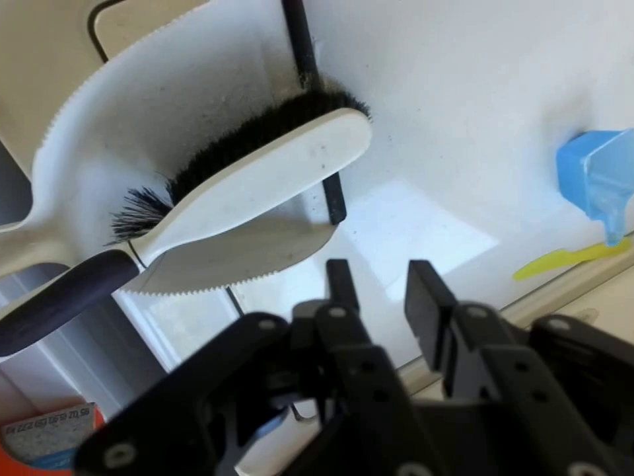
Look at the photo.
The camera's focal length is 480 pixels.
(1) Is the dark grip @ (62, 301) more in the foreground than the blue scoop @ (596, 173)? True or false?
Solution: true
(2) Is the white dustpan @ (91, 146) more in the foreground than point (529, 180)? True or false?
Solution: true
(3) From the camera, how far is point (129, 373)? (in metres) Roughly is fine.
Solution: about 0.54m
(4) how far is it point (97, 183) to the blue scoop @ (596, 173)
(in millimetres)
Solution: about 440mm
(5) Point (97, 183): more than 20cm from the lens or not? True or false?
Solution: true
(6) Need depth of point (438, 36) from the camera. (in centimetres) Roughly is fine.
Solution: about 40cm
